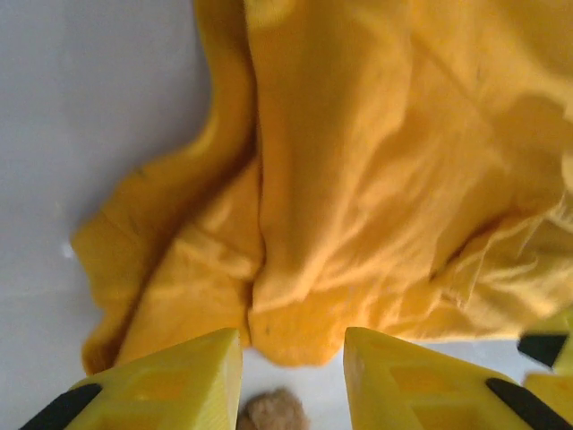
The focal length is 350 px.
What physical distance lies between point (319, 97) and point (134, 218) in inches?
3.04

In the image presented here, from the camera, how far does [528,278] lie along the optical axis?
24.0 cm

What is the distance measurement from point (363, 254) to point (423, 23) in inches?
3.91

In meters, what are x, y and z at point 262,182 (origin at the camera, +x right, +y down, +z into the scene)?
(-0.009, -0.011, 0.126)

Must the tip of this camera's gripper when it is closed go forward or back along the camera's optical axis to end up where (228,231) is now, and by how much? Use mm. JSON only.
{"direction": "forward", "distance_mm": 37}

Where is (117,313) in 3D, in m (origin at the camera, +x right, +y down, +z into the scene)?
(-0.064, 0.038, 0.133)

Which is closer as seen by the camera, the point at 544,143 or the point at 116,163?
the point at 116,163

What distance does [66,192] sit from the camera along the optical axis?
0.123 m

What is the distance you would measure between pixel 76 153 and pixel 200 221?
47mm

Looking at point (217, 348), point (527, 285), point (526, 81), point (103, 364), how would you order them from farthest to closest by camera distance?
point (527, 285)
point (526, 81)
point (103, 364)
point (217, 348)

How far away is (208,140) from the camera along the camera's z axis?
0.115m

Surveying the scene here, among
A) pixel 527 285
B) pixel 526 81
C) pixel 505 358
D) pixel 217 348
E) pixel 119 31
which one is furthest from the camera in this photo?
pixel 505 358

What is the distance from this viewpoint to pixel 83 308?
0.477 ft

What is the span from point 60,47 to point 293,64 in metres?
0.070

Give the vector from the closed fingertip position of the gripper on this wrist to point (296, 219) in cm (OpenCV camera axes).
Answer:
(0.2, -3.3, 3.4)

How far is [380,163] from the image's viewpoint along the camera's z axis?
0.470 ft

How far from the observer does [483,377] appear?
0.064 meters

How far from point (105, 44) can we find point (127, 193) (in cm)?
4.8

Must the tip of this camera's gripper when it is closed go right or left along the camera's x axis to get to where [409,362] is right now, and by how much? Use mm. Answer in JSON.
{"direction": "right", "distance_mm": 23}

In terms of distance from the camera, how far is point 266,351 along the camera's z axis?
17.9 centimetres

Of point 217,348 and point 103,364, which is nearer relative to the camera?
point 217,348

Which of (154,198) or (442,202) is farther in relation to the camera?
(442,202)

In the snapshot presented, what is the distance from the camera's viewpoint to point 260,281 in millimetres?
144

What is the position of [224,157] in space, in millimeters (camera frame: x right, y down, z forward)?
(-22, -20, 122)

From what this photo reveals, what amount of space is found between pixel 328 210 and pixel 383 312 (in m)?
0.105

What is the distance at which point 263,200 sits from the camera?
127 millimetres

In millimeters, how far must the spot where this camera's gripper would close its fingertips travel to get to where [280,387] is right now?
142
